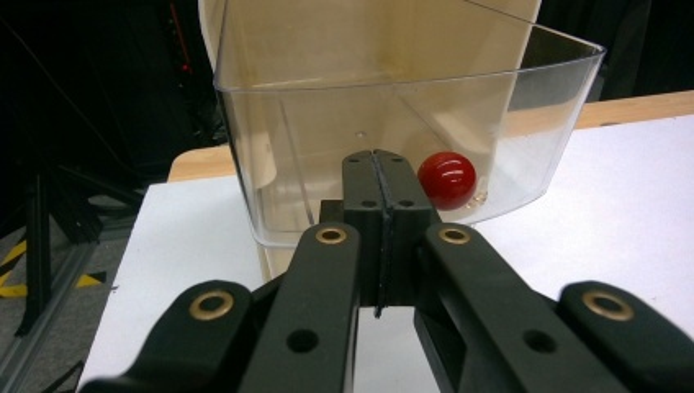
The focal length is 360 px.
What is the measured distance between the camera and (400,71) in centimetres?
27.3

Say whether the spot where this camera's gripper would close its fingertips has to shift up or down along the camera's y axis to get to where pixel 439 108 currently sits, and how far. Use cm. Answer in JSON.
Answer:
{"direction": "up", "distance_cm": 2.8}

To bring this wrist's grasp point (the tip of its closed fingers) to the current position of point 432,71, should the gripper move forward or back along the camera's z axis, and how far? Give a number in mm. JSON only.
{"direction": "forward", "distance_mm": 111}

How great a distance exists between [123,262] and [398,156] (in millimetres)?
250

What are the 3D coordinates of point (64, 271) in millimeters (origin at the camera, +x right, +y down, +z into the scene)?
(-891, 234, 1112)

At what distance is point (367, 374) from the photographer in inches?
7.69

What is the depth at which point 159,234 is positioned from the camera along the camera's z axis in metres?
0.290

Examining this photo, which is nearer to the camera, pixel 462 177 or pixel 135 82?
pixel 462 177

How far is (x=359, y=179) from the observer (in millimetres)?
95

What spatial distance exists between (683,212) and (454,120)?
31.4 cm

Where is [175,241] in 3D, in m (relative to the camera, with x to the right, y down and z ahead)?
(-0.137, 0.036, 0.283)

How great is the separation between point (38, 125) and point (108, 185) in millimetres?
250

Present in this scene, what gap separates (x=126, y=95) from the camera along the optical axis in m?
1.269

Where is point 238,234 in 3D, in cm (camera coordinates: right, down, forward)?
(-8.8, 3.1, 28.8)

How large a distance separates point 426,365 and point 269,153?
160mm

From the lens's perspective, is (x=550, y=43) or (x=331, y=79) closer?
(x=550, y=43)

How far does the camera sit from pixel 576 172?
346mm

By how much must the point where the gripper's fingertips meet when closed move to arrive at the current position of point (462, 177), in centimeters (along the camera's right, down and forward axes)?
(2.7, -0.8, 0.3)

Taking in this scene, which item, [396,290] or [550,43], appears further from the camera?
[550,43]

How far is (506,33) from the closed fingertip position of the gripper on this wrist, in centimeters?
10.1

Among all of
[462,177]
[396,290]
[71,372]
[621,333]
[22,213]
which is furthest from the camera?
[22,213]

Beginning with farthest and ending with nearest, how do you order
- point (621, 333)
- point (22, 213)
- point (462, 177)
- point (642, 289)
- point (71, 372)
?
1. point (22, 213)
2. point (71, 372)
3. point (642, 289)
4. point (462, 177)
5. point (621, 333)

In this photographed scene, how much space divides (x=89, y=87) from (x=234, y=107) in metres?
1.341

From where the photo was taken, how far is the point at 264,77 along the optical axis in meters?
0.272

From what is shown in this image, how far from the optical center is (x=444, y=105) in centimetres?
10.3

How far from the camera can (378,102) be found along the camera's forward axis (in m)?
0.097

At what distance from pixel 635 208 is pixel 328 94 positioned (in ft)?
1.080
